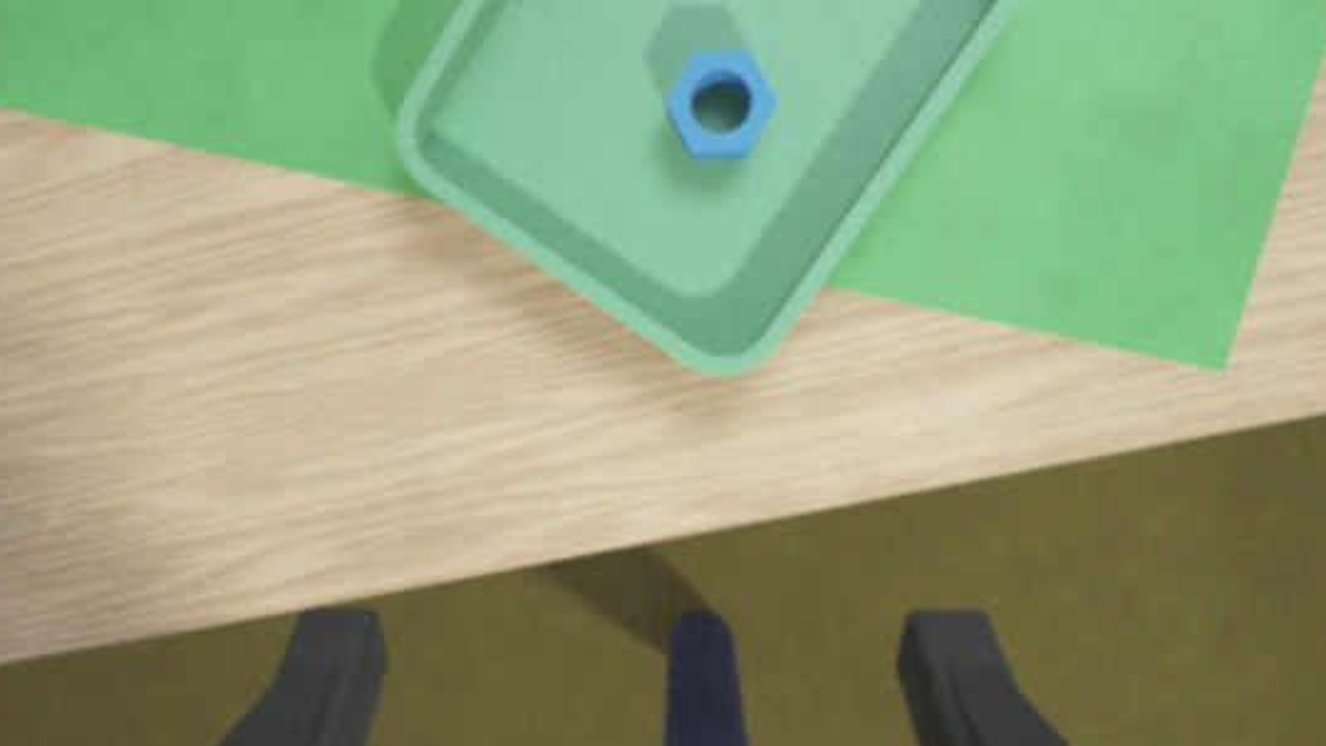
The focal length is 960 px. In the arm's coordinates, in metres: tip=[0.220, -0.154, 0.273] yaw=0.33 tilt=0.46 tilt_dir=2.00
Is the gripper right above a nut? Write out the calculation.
Nut: at (705, 75)
Spot straight below the gripper: (669, 426)
Offset right in the picture ~ 0.012 m
Offset up in the picture ~ 0.119 m
Picture right, in the arm's axes = (cos(yaw), sin(yaw)) = (cos(0.33), sin(0.33)) = (0.946, 0.324)
Picture up, in the arm's axes = (-sin(yaw), cos(yaw)) = (-0.324, 0.946)
Move = offset right * picture right + offset up * picture up = 0.012 * (0.946, 0.324) + 0.119 * (-0.324, 0.946) = (-0.027, 0.116) m
Goal = tip + move = (0.220, -0.154) + (-0.027, 0.116) = (0.193, -0.038) m
Length of the move = sqrt((-0.027)**2 + 0.116**2) = 0.119 m
Lined up (within 0.02 m)? 0.119 >= 0.02, so no
